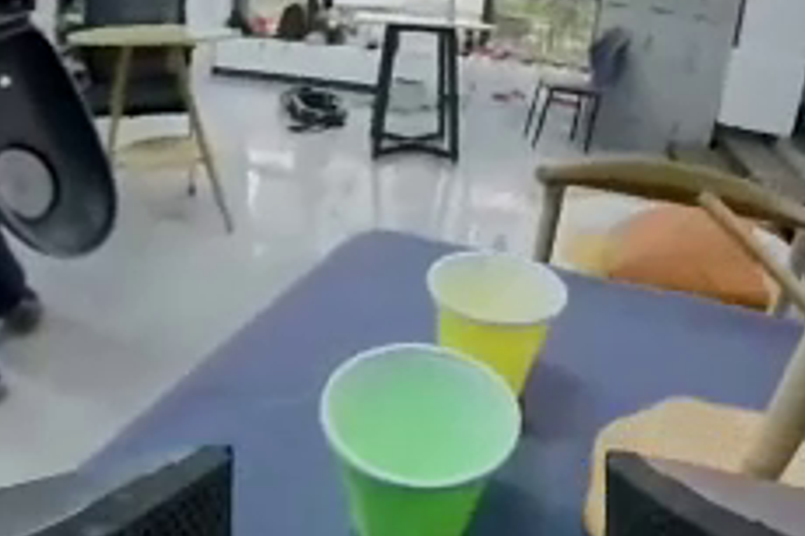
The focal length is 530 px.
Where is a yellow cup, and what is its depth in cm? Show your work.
Pixel: (498, 303)
Endpoints: (427, 274), (545, 336)
Size in the image = √((545 - 427)² + (336 - 274)²) = 133 px
Real size ≈ 7.2 cm
Depth = focal length × real size / size in the image = 530 × 7.2 / 133 = 28.7 cm
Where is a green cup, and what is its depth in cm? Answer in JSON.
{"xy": [421, 422], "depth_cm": 21.7}
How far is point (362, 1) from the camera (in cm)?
441.3
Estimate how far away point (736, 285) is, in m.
1.058
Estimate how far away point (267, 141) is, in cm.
307.7
